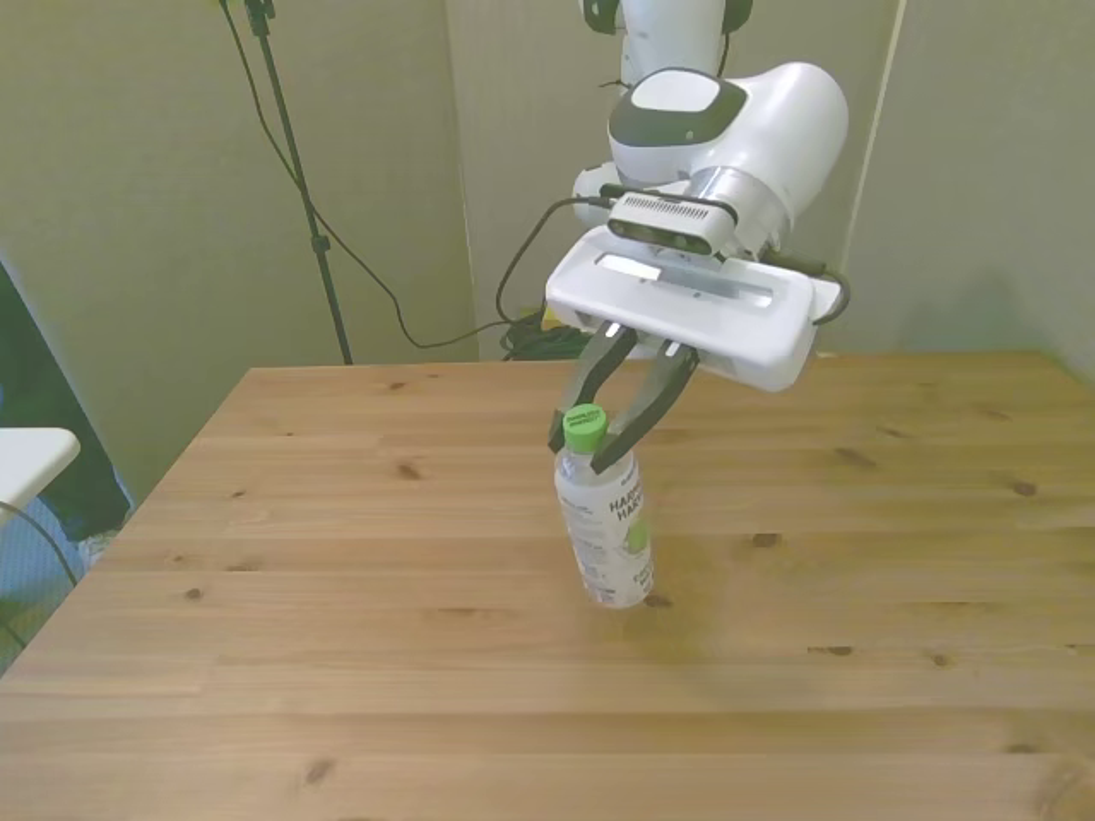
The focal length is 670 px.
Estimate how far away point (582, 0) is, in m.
0.804
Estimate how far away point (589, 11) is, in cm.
80.5
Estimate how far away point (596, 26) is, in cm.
82.5
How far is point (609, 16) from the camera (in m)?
0.800
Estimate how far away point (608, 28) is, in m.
0.821
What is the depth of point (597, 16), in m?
0.806
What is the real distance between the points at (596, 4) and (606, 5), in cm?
1.4
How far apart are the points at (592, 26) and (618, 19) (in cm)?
3.7
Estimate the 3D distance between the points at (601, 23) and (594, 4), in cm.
2.3
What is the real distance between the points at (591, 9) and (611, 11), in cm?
2.6
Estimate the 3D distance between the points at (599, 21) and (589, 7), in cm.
2.0
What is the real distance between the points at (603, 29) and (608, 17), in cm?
2.5
